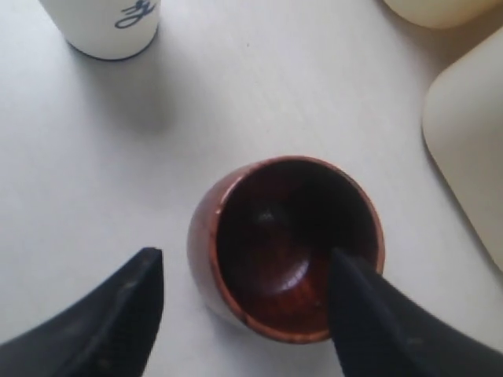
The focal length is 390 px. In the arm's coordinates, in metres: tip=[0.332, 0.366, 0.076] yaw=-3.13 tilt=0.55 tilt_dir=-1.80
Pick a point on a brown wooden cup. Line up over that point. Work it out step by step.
Brown wooden cup: at (268, 225)
Where the gripper would land: (223, 261)
Gap right in the picture ≈ 0.022 m
Gap up in the picture ≈ 0.018 m
Picture right, in the arm's axes = (cos(yaw), sin(yaw)) = (cos(-3.13), sin(-3.13)) = (-1.000, -0.012)
Picture up, in the arm's axes = (-sin(yaw), cos(yaw)) = (0.012, -1.000)
Move = gap right × picture right + gap up × picture up = 0.022 × (-1.000, -0.012) + 0.018 × (0.012, -1.000) = (-0.022, -0.018) m
New position = tip + move = (0.332, 0.366) + (-0.022, -0.018) = (0.310, 0.348) m
Length of the move = √((-0.022)² + (-0.018)²) = 0.028 m
Lined up to begin with (within 0.02 m)? 0.028 ≥ 0.02, so no
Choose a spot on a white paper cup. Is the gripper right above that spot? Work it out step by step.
White paper cup: at (107, 29)
Where the gripper would land: (223, 261)
Gap right in the picture ≈ -0.058 m
Gap up in the picture ≈ 0.104 m
Picture right, in the arm's axes = (cos(yaw), sin(yaw)) = (cos(-3.13), sin(-3.13)) = (-1.000, -0.012)
Picture up, in the arm's axes = (-sin(yaw), cos(yaw)) = (0.012, -1.000)
Move = gap right × picture right + gap up × picture up = -0.058 × (-1.000, -0.012) + 0.104 × (0.012, -1.000) = (0.059, -0.103) m
New position = tip + move = (0.332, 0.366) + (0.059, -0.103) = (0.391, 0.263) m
Length of the move = √(0.059² + (-0.103)²) = 0.119 m
Lined up (within 0.02 m)? 0.119 ≥ 0.02, so no
